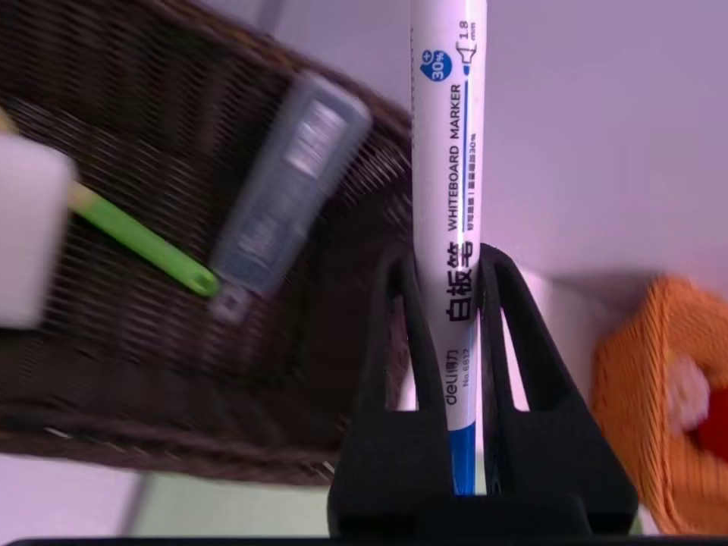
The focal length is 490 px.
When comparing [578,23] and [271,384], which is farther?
[271,384]

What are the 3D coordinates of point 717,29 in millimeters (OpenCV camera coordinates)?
(151, -104, 196)

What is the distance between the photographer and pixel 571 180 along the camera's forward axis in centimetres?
30.5

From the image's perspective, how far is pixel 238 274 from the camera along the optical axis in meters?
0.291

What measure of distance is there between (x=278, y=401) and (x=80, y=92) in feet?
0.663

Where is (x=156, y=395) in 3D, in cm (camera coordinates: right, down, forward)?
(-9.5, 5.6, 23.2)

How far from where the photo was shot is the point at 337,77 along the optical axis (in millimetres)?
254

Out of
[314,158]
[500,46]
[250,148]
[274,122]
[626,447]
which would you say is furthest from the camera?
[626,447]

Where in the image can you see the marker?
(446, 190)

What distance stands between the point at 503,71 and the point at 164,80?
0.581ft

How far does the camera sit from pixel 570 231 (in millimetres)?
359

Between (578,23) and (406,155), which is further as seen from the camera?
(406,155)

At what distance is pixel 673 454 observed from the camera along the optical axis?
423 mm

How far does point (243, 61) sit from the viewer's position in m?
0.247

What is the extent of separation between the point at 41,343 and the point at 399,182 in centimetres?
20.5

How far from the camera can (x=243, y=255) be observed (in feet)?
0.934

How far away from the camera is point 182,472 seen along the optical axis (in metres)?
0.191

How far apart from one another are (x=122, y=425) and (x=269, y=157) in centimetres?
14.2
